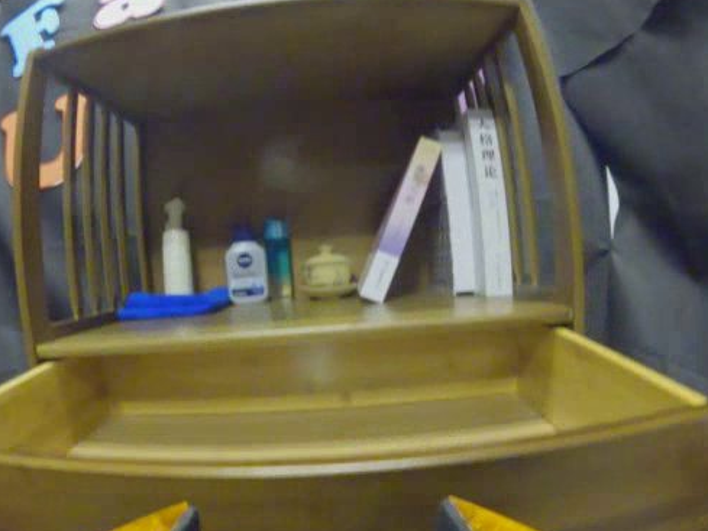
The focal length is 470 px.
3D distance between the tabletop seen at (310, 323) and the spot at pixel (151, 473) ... 10.8 inches
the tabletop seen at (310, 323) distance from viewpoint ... 16.8 inches
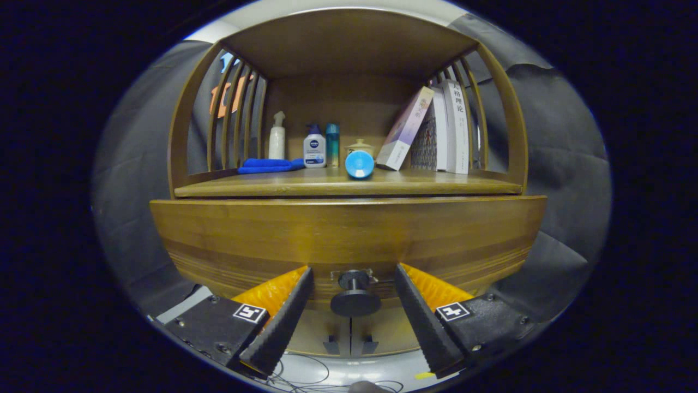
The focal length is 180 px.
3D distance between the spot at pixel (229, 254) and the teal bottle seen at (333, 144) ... 16.0 inches
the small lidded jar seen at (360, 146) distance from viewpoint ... 16.1 inches
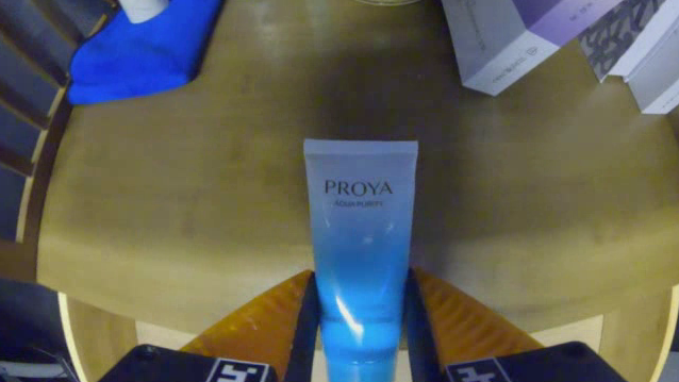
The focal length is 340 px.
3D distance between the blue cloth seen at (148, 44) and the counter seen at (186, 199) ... 5.9 inches
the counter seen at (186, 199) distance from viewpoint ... 8.0 inches
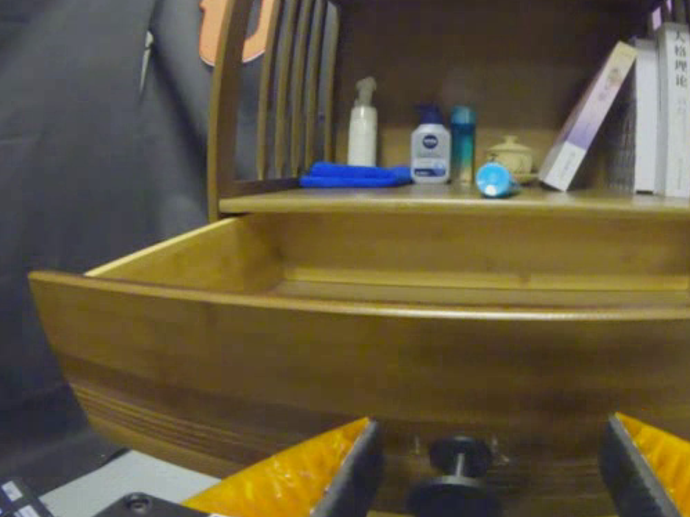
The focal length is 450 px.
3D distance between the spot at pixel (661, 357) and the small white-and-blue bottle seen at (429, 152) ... 22.7 inches
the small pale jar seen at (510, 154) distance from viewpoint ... 23.1 inches
